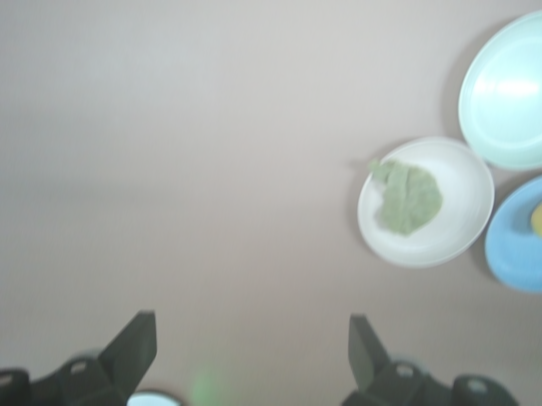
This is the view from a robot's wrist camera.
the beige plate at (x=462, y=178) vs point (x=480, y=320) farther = point (x=480, y=320)
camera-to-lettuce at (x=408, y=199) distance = 48.9 centimeters
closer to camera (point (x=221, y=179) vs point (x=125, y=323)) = point (x=221, y=179)
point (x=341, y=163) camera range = 49.0 centimeters
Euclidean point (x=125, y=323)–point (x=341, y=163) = 46.8 centimeters
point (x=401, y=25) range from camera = 43.1 centimeters
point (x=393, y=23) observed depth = 43.0 centimeters
